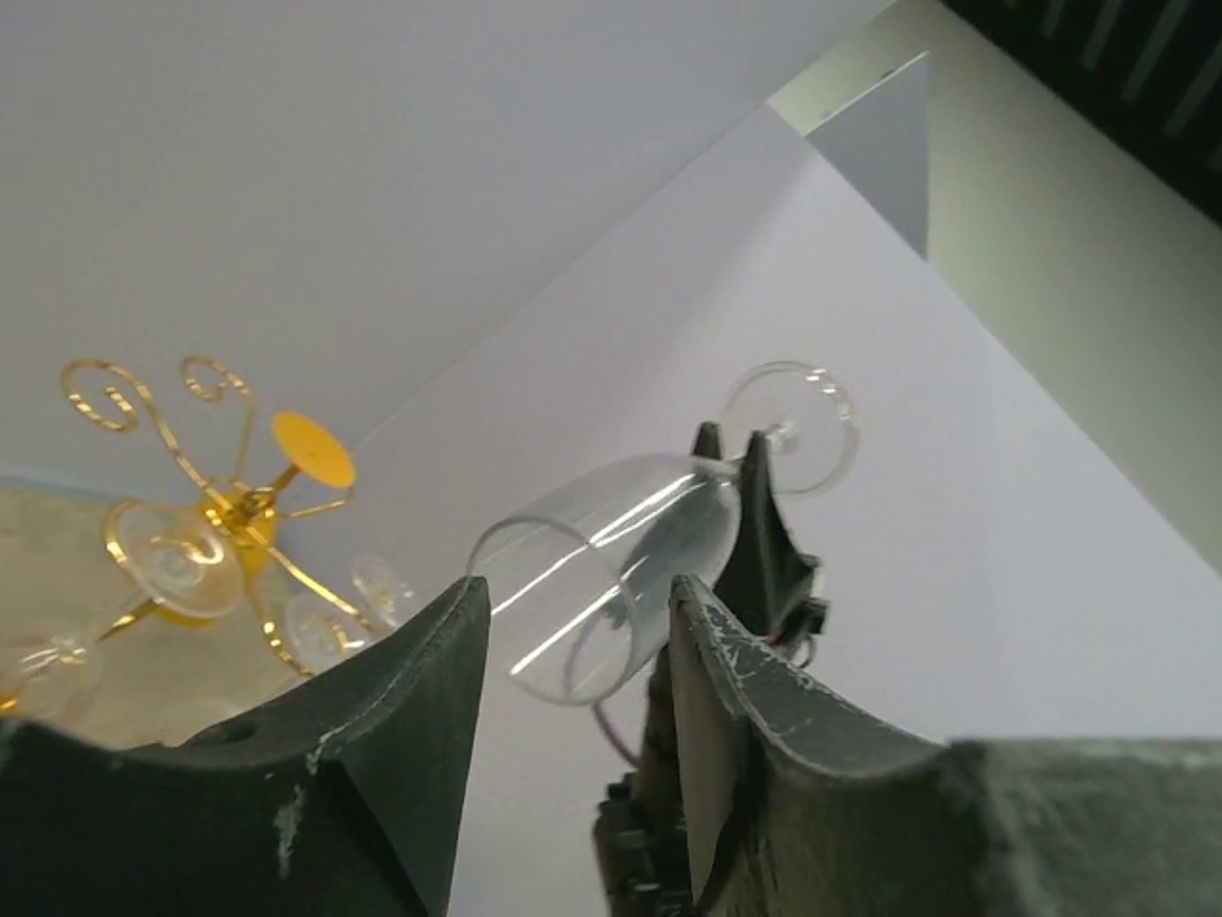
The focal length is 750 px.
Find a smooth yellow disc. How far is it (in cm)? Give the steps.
Location: (308, 444)
Edge pixels: (278, 415), (350, 487)
Size in the image = √((350 − 278)² + (487 − 415)²) = 102 px
Actual size ≈ 7.5 cm
Distance = focal length × actual size / size in the image = 750 × 7.5 / 102 = 55.1 cm
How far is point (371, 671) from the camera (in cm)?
9.2
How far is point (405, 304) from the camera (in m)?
0.917
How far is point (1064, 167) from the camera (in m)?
2.087
